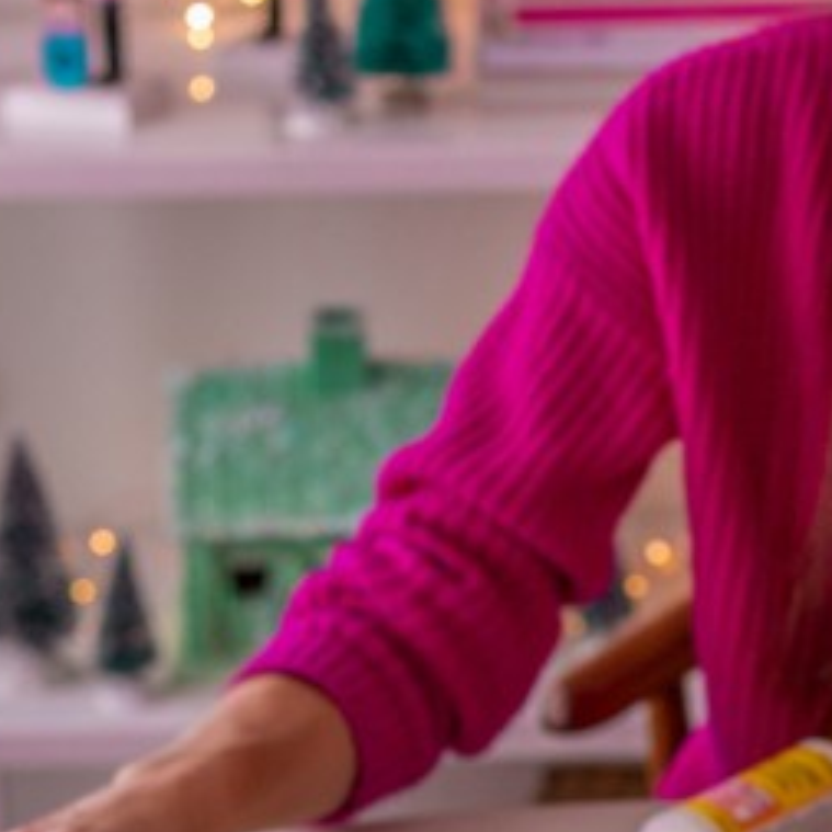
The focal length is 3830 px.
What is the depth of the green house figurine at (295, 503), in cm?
272.7
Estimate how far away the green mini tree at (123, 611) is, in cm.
267.2
